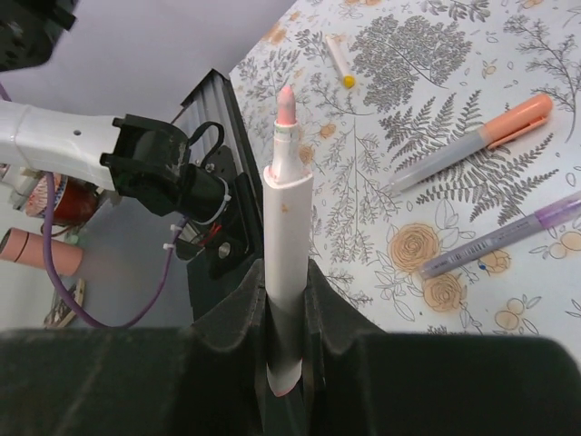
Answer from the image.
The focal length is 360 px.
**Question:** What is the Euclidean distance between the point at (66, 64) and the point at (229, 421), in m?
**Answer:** approximately 0.689m

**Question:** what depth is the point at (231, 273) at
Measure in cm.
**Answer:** approximately 40.5cm

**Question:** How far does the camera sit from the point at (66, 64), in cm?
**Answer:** approximately 57.5cm

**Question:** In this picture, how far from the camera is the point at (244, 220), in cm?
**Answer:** approximately 41.8cm

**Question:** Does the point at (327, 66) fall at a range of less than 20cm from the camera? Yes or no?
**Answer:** no

